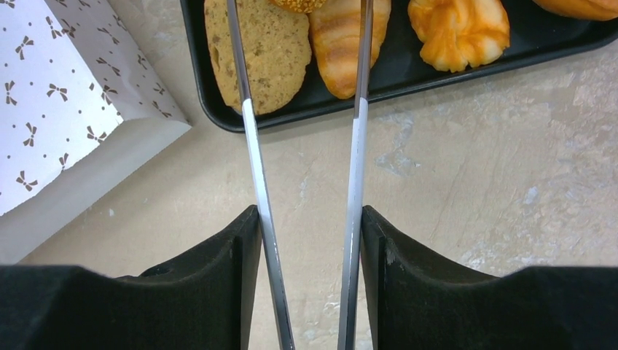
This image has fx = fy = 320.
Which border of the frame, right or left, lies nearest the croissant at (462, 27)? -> Right.
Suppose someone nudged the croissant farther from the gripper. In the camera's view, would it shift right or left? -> Right.
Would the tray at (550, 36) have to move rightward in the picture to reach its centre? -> No.
